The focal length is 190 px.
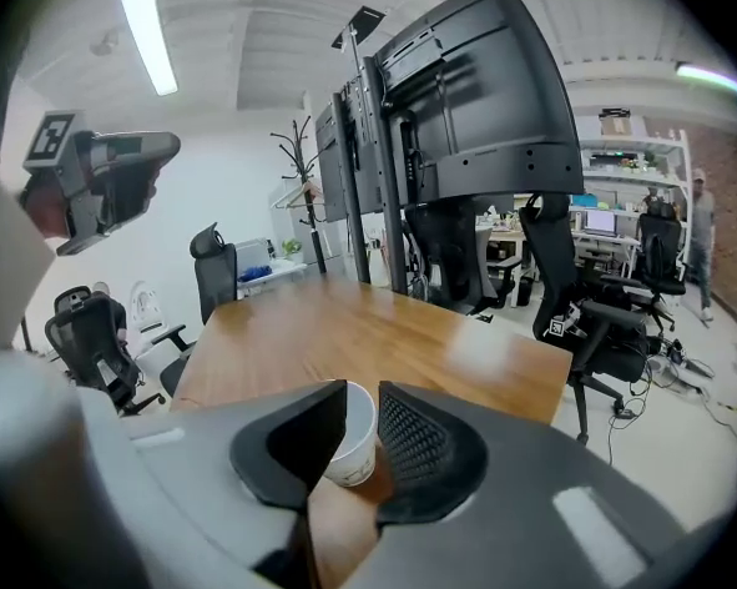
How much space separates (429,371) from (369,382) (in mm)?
83

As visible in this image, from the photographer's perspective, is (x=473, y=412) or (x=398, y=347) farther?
(x=398, y=347)

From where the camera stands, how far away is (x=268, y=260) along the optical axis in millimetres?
1228

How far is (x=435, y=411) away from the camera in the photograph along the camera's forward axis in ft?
0.232

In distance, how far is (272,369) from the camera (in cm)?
28.5

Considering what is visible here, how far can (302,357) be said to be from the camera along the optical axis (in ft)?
1.024

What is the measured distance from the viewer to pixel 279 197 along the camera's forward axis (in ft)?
5.041

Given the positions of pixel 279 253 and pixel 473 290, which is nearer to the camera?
pixel 473 290

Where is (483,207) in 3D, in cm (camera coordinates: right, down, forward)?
(152.6, -115.1, 214.3)

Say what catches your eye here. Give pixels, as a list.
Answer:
- dark monitor stand (467, 107)
- cup (348, 437)

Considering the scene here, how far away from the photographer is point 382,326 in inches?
14.79

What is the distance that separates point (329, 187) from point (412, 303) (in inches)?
33.19

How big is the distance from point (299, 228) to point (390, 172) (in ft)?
4.322

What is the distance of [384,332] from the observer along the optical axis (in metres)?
0.353

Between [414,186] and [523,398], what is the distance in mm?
558

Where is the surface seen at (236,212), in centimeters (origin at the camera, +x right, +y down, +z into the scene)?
(-145.5, -90.3, 171.3)

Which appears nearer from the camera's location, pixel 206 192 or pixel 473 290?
pixel 473 290

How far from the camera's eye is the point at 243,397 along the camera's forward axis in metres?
0.226
